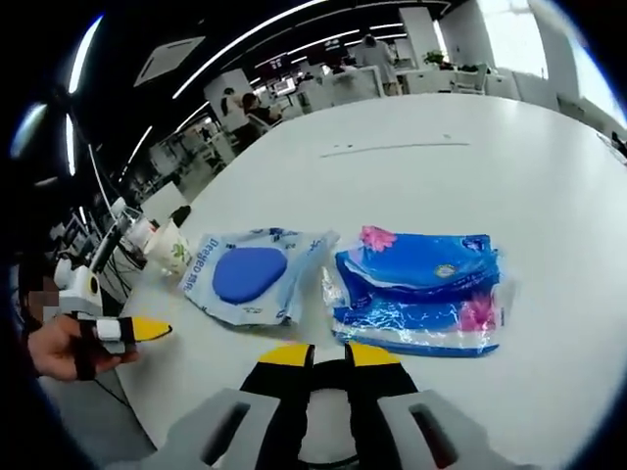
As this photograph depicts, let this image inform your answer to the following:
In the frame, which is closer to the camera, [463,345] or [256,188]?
[463,345]

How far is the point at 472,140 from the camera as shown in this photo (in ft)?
0.899

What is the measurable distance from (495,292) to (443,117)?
1.587 feet

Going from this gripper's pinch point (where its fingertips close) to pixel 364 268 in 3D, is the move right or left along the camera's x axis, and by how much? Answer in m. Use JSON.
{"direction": "right", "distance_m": 0.020}

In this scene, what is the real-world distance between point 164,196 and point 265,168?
1636 mm

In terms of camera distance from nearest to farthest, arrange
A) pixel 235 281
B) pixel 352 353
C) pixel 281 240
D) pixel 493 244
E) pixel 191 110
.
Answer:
pixel 352 353 < pixel 493 244 < pixel 235 281 < pixel 281 240 < pixel 191 110

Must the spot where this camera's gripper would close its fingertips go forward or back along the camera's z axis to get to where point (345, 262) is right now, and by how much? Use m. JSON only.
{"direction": "forward", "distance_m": 0.029}

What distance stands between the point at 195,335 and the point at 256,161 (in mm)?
521

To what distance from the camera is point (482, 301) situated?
0.376 ft

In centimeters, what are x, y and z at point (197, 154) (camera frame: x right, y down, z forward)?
(-287.1, -208.6, 372.2)

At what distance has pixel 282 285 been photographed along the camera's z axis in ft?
0.635

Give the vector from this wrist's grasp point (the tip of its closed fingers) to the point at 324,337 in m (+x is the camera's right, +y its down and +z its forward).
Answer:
(-0.011, 0.018, 0.027)

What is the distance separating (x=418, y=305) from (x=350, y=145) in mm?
364

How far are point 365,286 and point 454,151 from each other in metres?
0.287

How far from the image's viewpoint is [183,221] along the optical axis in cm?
47.2

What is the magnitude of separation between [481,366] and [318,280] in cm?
16.0

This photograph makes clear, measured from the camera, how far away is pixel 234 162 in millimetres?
686

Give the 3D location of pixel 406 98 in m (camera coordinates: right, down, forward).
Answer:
(0.323, -0.580, 0.614)

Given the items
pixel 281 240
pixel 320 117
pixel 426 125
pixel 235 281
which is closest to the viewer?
pixel 235 281

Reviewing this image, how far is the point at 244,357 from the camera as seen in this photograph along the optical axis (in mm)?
162

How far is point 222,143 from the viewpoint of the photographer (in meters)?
3.225

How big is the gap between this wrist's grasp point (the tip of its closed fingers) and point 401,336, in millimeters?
44

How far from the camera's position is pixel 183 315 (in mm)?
227

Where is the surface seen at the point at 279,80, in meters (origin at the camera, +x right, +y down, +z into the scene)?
(-0.738, -2.760, 2.580)

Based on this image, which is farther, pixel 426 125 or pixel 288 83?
pixel 288 83

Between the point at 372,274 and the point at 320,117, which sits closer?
the point at 372,274

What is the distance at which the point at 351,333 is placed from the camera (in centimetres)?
14.4
